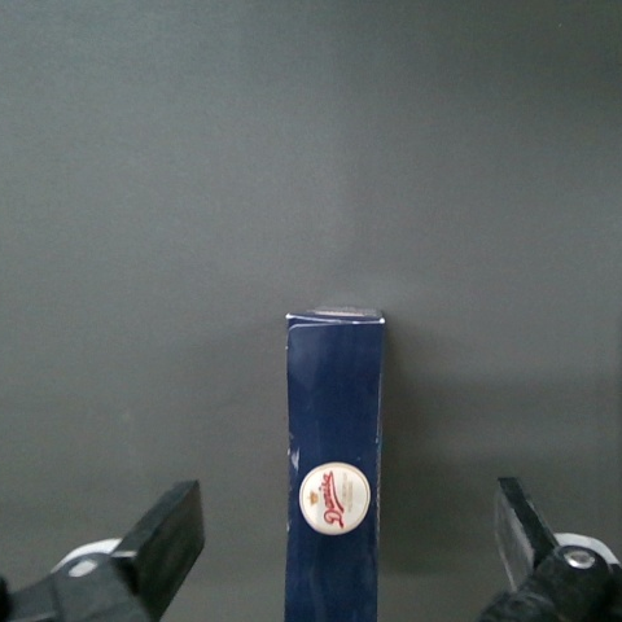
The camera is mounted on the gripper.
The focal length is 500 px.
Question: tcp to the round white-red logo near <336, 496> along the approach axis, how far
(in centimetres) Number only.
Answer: 4.5

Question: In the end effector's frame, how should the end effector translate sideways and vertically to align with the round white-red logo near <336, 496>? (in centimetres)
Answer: 0.6 left and 3.1 down

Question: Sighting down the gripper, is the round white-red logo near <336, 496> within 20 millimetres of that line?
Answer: No.

